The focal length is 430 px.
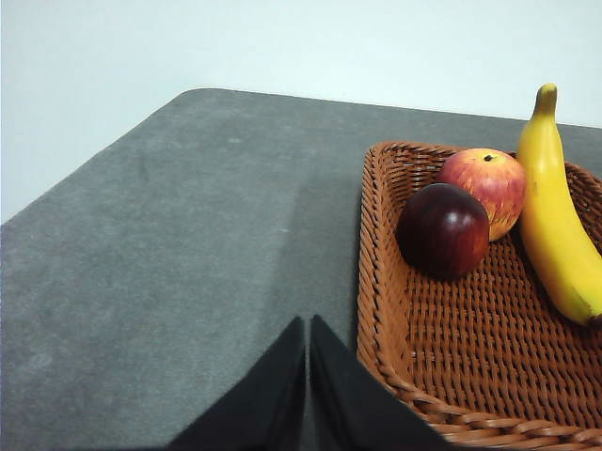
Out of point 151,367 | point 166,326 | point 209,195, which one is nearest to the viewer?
point 151,367

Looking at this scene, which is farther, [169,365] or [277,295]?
[277,295]

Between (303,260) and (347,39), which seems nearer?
(303,260)

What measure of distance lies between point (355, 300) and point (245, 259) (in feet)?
0.294

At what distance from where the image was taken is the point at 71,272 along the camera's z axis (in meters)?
0.299

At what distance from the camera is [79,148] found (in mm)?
777

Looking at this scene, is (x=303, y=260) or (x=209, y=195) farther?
(x=209, y=195)

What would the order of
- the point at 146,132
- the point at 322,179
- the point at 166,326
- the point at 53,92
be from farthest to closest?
the point at 53,92
the point at 146,132
the point at 322,179
the point at 166,326

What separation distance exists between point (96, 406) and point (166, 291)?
0.088 m

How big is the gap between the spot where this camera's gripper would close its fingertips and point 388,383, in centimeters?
7.0

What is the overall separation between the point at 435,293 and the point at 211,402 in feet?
0.545

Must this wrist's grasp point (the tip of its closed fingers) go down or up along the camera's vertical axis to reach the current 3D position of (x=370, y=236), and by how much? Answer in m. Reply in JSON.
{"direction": "up", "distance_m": 0.023}

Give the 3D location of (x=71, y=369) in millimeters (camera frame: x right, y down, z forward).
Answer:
(-128, 78, 233)

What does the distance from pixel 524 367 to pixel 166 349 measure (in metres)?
0.209

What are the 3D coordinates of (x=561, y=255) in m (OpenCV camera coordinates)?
(0.171, 0.020, 0.291)

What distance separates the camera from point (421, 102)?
690mm

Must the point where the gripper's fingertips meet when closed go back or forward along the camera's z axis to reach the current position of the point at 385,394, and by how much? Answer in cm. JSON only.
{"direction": "back", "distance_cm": 4.3}

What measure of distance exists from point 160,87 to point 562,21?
0.619m

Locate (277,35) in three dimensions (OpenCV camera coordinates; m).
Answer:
(-0.047, -0.292, 0.654)

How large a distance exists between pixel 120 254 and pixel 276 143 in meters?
0.261

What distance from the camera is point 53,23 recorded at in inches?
26.31

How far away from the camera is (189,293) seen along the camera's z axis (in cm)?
29.0

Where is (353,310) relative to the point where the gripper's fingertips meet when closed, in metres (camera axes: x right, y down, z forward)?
(0.029, 0.027, 0.163)

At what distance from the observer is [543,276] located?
0.304 m

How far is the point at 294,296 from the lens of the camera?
29.5 centimetres

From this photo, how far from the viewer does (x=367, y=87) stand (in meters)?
0.683

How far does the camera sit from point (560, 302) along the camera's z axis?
281 millimetres
